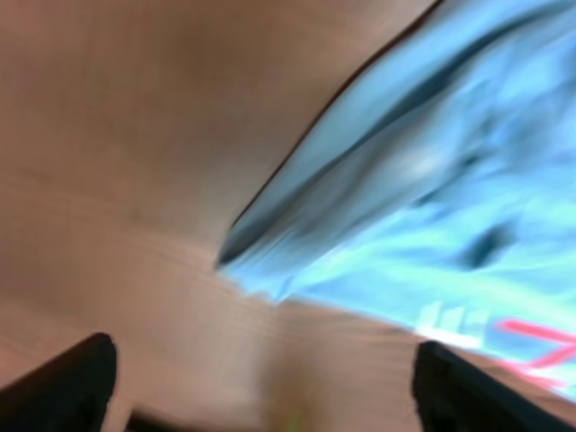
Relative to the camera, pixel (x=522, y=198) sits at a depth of 19.7 centimetres.
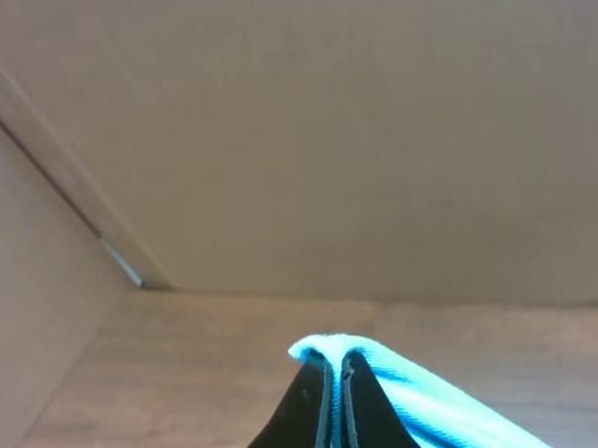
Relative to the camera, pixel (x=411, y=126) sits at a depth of 43.0 centimetres.
